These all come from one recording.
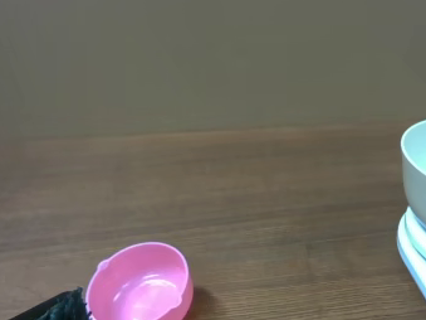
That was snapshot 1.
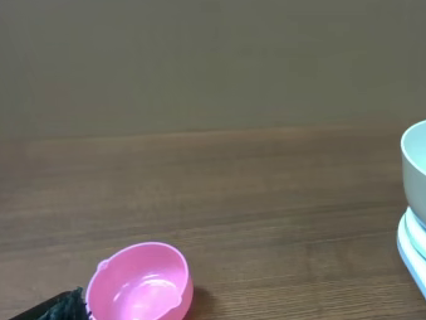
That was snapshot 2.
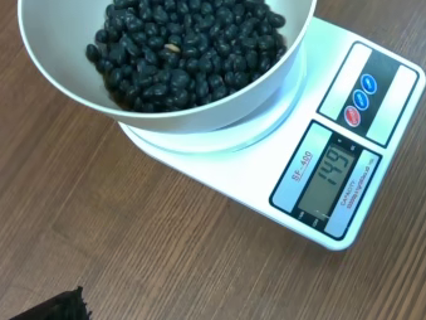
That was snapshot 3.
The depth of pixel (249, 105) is 23.0 cm.
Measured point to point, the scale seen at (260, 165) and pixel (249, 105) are 5.8 cm apart.
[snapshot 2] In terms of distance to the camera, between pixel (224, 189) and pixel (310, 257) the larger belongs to pixel (224, 189).
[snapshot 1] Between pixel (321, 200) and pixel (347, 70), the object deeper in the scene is pixel (347, 70).
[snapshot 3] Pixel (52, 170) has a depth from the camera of 33.0 cm.
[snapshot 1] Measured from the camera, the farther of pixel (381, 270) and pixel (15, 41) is pixel (15, 41).
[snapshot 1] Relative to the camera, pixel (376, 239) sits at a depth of 36.8 cm.
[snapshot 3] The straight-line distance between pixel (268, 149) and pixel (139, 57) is 10.3 cm.
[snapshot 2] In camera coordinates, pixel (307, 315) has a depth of 30.0 cm.
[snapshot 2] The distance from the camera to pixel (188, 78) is 59.2 cm.
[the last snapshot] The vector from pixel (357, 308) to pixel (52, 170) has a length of 24.3 cm.
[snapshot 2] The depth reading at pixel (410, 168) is 29.1 cm.
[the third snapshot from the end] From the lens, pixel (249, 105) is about 60.8 cm away.
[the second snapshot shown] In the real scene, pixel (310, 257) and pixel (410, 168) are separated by 12.2 cm, point to point.
